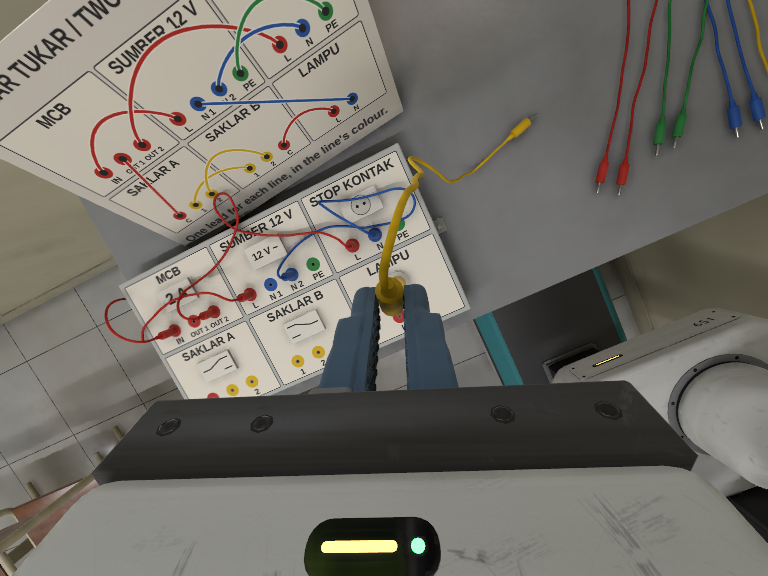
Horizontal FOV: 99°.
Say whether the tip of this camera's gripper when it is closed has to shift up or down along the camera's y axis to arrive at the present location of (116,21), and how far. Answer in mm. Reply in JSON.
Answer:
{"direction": "up", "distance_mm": 249}

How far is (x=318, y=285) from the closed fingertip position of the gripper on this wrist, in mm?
364

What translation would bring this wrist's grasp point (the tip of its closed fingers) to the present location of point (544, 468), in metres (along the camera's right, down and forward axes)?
(0.025, 0.024, -0.106)

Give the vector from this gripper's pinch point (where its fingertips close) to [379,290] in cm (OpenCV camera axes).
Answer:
(-0.6, -0.7, -1.6)

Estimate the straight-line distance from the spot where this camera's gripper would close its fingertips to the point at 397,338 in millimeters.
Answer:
363

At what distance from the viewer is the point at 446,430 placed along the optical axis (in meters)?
0.065

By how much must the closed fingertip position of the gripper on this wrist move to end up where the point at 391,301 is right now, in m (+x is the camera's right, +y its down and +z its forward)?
(0.000, -0.002, -0.018)

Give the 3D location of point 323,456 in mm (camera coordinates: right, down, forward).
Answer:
(-11, 32, 62)

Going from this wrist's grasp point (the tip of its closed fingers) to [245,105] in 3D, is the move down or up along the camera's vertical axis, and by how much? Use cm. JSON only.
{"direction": "up", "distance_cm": 23.3}

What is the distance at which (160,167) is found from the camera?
0.424 m

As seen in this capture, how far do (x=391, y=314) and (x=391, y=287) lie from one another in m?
0.034

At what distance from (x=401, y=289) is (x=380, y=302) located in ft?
0.038

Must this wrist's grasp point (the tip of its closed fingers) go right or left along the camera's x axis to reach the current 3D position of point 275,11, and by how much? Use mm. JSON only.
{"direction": "left", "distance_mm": 116}

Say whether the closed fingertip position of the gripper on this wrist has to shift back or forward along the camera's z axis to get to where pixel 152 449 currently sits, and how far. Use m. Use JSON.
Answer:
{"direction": "back", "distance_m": 0.097}

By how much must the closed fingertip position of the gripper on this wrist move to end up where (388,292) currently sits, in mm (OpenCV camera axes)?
(-2, -6, -24)

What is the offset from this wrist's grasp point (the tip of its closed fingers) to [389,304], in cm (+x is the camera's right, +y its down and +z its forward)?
(-0.1, 0.0, -1.8)

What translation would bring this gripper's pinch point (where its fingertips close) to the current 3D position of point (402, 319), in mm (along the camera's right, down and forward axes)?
(25, 42, 350)

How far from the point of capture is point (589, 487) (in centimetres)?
5.2

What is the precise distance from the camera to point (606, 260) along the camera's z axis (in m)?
0.535
